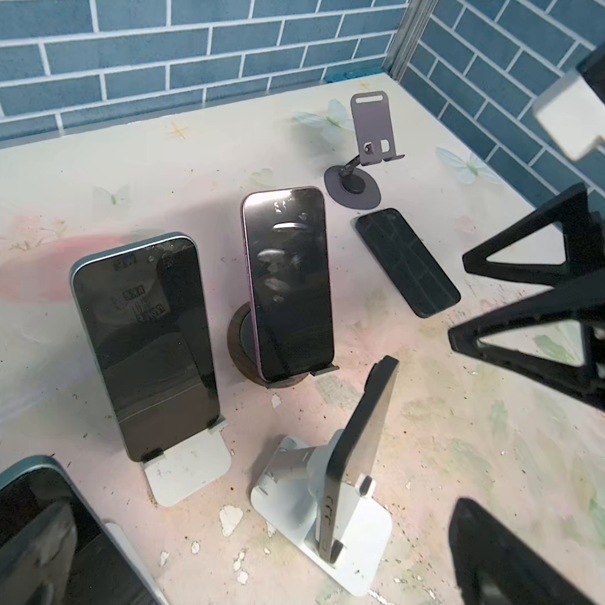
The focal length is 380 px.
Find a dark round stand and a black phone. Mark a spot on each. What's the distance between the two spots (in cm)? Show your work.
Dark round stand: at (241, 332), depth ≈ 37.3 cm
Black phone: at (426, 287), depth ≈ 45.8 cm
Difference in the image plane ≈ 22.3 cm
Depth difference = 45.8 − 37.3 = 8.5 cm
Distance = √(difference in the image plane² + depth difference²) = √(22.3² + 8.5²) = 23.9 cm
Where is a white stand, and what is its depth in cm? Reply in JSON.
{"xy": [196, 462], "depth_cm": 30.7}
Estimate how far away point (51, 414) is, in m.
0.310
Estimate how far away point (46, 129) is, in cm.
48.9
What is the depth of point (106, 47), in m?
0.453
